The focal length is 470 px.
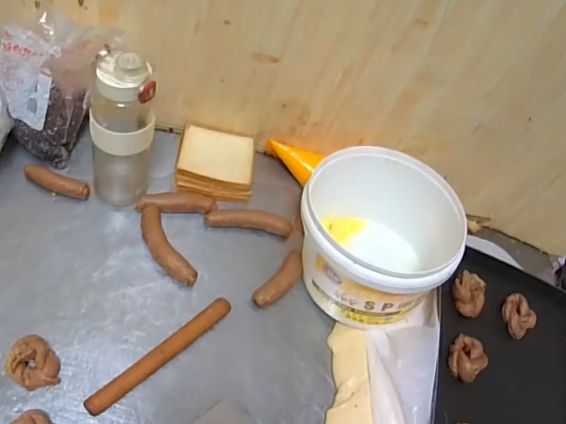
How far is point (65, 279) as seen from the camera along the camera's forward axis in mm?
598

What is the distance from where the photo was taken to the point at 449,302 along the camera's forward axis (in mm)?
701

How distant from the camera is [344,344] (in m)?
0.68

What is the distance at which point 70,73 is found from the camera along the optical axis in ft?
2.16

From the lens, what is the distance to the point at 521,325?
738 mm

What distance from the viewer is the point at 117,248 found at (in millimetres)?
654

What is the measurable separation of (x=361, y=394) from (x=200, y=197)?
390 mm

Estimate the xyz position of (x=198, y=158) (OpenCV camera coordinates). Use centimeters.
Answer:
(-13.8, -9.1, 77.0)

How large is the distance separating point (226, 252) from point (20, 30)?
46.4 cm

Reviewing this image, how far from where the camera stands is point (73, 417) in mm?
499

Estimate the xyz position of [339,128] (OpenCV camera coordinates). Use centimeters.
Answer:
(10.6, -14.9, 82.1)

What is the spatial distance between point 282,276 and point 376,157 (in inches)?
9.78

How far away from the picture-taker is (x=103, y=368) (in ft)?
1.79

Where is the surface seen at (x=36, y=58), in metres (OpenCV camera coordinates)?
(-0.351, -0.248, 0.607)

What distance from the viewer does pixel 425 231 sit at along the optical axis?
73.9 cm
